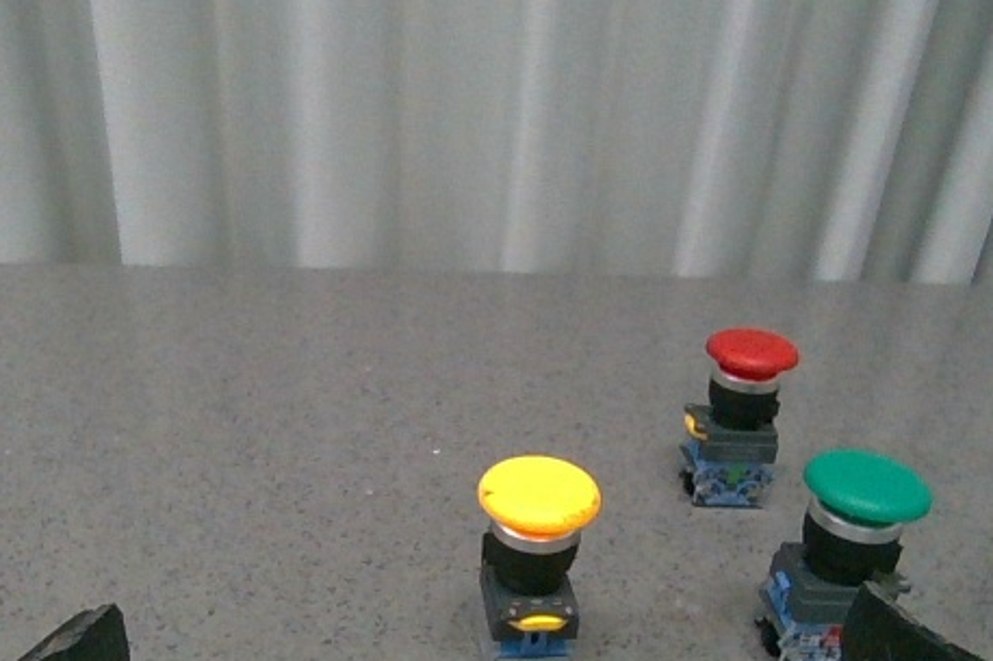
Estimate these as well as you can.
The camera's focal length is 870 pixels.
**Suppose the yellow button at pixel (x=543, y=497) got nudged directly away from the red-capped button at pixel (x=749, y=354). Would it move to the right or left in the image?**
Left.

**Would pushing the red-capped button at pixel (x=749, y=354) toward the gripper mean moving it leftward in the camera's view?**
Yes.

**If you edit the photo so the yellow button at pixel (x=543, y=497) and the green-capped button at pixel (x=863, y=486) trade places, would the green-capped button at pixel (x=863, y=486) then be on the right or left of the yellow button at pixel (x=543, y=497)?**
Left.

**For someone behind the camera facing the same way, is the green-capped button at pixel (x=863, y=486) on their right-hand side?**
Yes.

